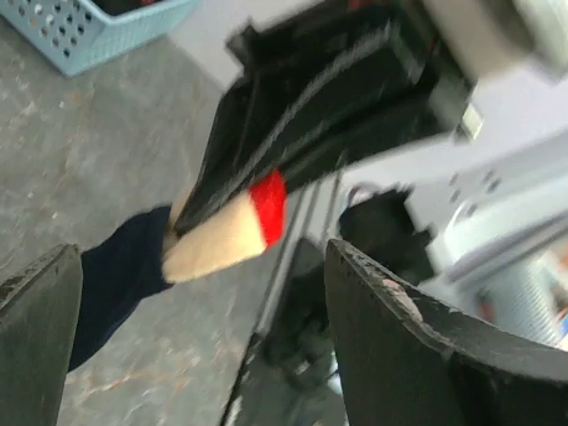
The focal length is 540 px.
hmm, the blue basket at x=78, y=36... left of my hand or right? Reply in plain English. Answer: Confirmed: left.
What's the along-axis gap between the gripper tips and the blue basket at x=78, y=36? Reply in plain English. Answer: Approximately 35.0 cm.
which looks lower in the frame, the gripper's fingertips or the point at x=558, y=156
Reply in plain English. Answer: The gripper's fingertips are lower in the frame.
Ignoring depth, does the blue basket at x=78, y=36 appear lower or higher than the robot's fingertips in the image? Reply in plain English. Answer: The blue basket at x=78, y=36 is higher in the image.
